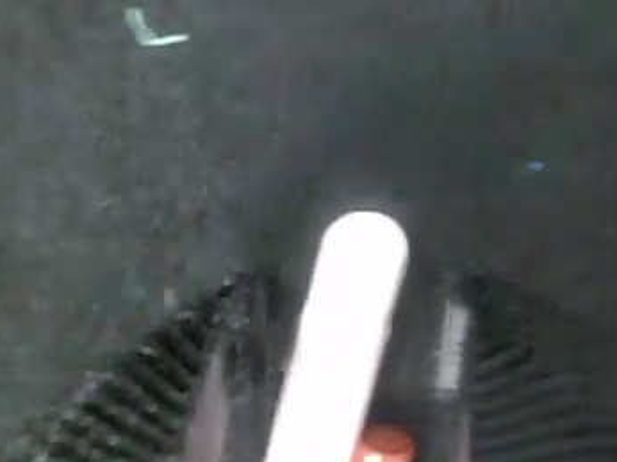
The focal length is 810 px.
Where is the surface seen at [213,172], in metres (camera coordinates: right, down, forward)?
(-0.014, -0.008, 0.116)

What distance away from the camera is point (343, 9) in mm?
106

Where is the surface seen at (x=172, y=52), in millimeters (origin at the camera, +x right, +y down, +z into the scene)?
(-19, -24, 110)

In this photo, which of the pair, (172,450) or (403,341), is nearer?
(172,450)

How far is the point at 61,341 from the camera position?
12.7cm

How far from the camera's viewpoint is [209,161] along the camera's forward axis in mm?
115

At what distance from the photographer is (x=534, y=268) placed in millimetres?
119

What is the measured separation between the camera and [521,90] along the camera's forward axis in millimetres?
109

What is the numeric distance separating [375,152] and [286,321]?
31 millimetres

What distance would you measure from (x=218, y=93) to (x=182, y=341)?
0.034 meters

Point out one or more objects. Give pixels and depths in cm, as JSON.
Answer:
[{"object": "white pen", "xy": [332, 361], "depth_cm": 12.0}]

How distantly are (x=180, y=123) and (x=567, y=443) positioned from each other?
0.065 m

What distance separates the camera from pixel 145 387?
10.2cm

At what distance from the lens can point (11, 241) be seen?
0.121 metres

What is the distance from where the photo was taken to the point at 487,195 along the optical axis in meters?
0.115
